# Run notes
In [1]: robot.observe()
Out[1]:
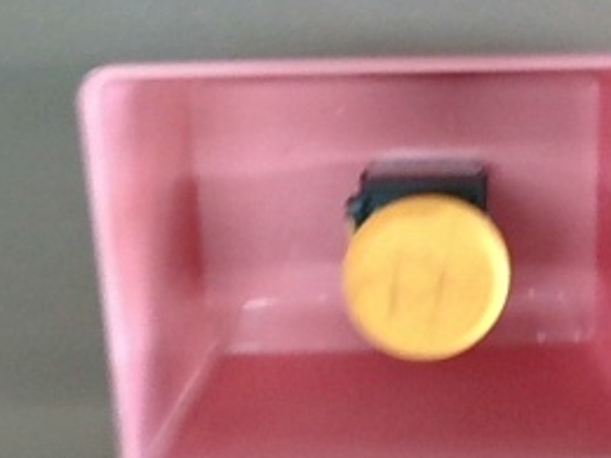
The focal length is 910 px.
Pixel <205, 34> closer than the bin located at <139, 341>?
no
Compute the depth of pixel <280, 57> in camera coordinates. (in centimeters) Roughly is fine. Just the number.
28
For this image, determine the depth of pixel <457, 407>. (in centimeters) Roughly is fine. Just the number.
27
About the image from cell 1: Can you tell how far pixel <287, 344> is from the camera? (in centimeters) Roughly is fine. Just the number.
30
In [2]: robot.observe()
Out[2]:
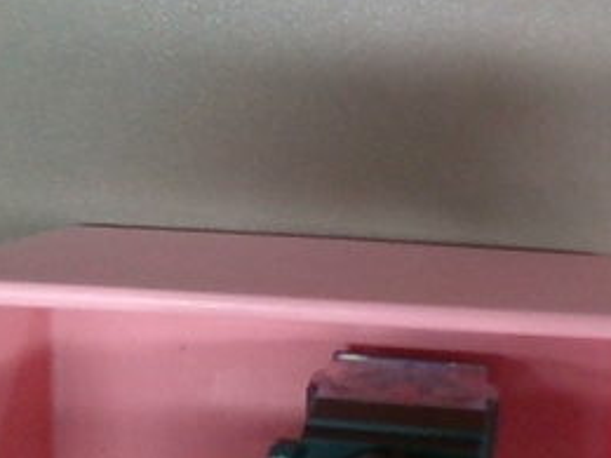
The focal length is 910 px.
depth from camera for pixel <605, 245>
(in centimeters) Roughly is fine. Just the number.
20
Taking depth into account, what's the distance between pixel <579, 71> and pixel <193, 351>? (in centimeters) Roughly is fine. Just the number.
10
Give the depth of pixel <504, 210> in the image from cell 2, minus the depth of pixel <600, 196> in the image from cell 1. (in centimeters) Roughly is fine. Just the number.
-8
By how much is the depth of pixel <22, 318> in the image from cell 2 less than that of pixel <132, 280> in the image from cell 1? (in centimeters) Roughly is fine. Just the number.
4
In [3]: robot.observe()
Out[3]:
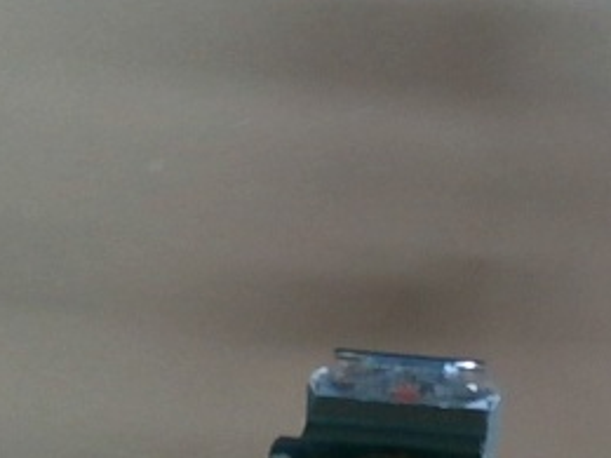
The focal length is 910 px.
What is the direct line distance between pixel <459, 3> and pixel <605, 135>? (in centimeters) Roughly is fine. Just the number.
6
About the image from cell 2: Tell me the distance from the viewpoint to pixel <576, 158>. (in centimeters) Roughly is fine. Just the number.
19
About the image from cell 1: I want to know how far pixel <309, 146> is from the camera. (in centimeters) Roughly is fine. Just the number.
29
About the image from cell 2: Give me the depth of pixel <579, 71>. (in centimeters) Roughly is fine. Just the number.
19
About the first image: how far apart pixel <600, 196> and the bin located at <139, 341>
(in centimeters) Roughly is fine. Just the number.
15
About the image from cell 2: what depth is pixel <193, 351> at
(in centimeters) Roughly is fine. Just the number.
21
